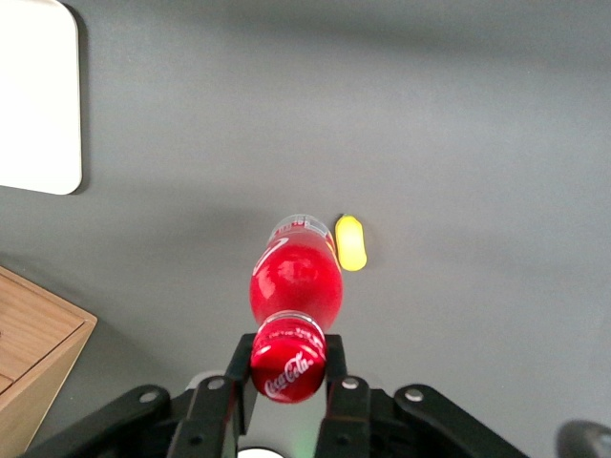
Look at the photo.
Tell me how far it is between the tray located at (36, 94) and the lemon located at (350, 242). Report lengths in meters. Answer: 0.493 meters
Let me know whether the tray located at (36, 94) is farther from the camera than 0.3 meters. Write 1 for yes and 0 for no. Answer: 1
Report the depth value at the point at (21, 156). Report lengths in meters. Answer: 0.542 meters
